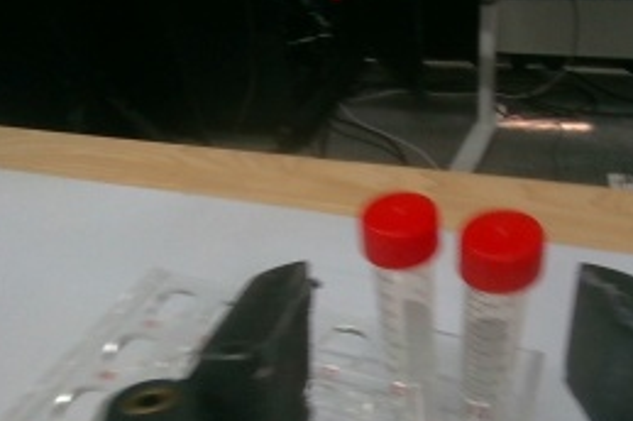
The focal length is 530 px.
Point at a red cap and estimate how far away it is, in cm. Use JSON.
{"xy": [502, 236], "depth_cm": 12.5}
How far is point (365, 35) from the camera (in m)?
2.041
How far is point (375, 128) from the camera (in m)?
1.801
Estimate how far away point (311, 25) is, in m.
1.787
